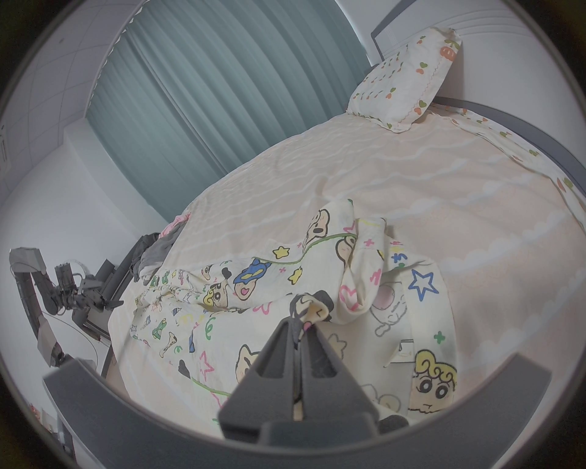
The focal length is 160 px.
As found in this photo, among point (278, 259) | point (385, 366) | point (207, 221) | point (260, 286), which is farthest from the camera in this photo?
point (207, 221)

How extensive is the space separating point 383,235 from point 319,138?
64.9 centimetres

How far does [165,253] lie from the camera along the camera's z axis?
55.7 cm

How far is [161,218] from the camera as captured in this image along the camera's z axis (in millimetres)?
2157

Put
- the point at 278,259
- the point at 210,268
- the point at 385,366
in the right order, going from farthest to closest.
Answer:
1. the point at 210,268
2. the point at 278,259
3. the point at 385,366

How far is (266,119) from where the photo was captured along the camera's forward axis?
1220 mm

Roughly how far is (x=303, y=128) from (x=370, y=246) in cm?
149.6

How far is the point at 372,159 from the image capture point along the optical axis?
0.264 metres

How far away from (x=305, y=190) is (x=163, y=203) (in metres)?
2.614

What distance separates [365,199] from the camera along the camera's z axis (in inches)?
7.93

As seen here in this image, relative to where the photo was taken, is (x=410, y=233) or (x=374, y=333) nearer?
(x=374, y=333)

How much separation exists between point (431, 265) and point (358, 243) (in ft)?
0.210

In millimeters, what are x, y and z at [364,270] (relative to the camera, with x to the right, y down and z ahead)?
(56, 28, 114)

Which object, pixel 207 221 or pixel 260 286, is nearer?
pixel 260 286

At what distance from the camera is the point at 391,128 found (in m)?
0.347

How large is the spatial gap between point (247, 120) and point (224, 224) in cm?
131.7

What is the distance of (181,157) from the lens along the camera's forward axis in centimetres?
147.7

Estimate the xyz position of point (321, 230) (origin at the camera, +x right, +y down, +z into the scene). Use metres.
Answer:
(0.027, -0.004, 0.146)

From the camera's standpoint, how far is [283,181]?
423 millimetres

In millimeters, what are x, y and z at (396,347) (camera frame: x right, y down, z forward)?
(70, 76, 80)

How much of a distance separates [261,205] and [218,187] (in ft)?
2.888

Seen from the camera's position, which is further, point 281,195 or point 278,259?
point 281,195

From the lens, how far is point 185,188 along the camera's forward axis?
5.807 feet
